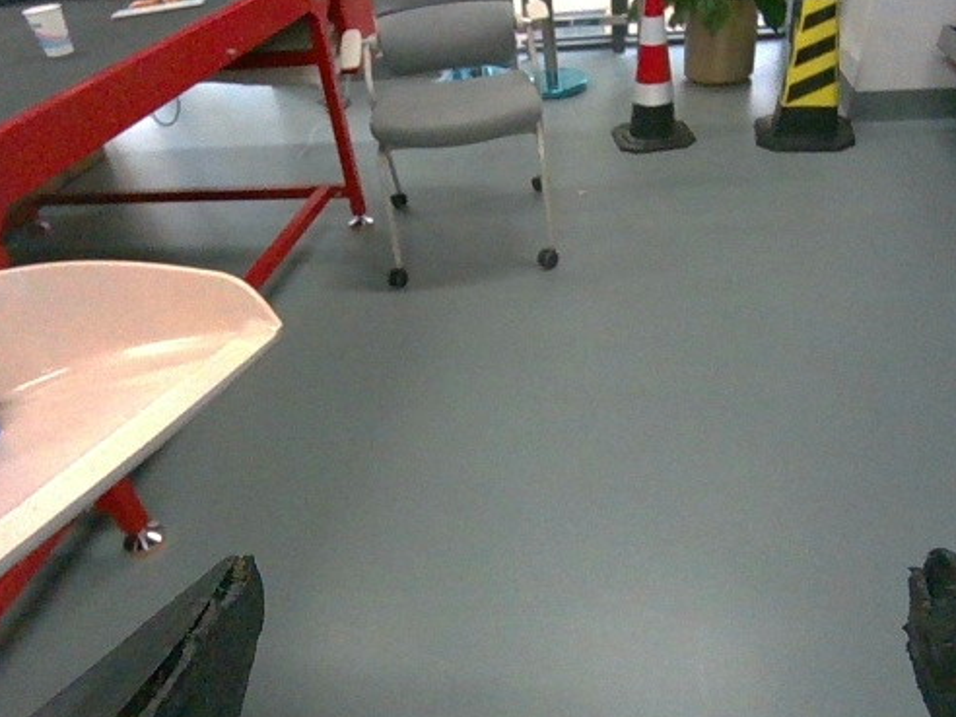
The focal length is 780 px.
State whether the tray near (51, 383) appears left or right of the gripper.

left

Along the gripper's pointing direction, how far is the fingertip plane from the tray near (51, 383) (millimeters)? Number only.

240

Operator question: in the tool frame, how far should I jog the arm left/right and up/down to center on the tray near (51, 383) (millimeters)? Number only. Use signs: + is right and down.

-229, 116

